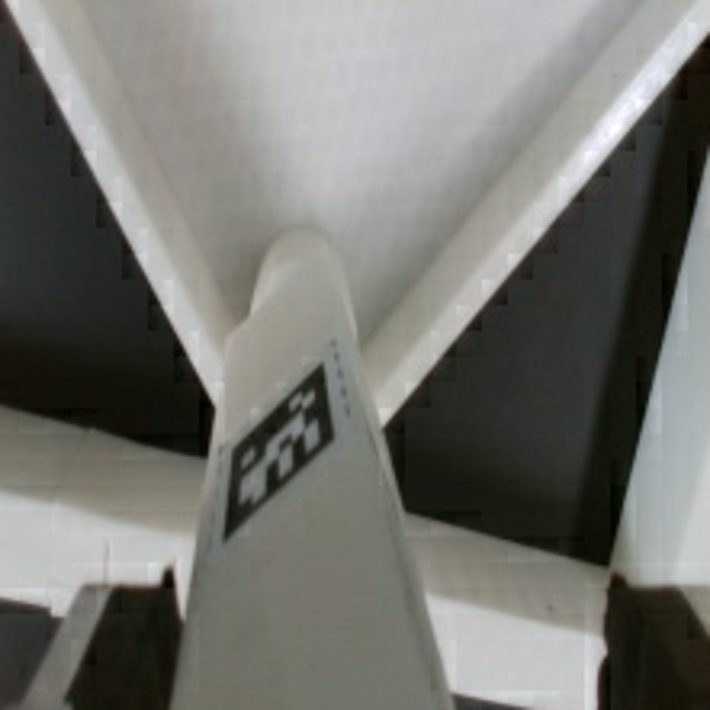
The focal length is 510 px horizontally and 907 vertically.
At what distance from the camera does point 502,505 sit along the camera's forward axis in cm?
20.2

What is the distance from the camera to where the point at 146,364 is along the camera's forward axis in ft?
0.580

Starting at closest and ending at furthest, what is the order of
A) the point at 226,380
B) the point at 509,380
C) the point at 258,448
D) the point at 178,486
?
the point at 258,448
the point at 226,380
the point at 178,486
the point at 509,380

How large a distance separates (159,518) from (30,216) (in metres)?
0.069

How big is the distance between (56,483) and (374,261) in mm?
108

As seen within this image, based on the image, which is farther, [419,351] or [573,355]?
[573,355]

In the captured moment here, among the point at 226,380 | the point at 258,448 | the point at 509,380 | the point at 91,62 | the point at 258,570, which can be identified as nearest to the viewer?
the point at 258,570

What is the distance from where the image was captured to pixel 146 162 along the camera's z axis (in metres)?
0.157

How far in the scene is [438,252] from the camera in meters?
0.177

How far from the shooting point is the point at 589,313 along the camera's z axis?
189 millimetres

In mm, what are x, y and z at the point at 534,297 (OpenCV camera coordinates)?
(66, -12, 186)

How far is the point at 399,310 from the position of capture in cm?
17.8

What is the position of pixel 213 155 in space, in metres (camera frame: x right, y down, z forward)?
(-0.045, -0.036, 0.163)

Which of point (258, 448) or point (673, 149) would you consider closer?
point (258, 448)

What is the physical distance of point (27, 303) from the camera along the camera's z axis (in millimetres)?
169

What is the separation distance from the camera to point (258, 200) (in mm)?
167

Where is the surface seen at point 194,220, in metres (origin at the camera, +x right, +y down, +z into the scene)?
(-0.052, -0.025, 0.166)

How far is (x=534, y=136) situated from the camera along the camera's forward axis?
173 mm

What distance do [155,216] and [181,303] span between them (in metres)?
0.017

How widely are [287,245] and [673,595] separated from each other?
11.8 centimetres

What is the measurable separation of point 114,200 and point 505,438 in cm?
14.3

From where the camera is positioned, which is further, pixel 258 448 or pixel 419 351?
pixel 419 351

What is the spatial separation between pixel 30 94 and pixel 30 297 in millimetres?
37
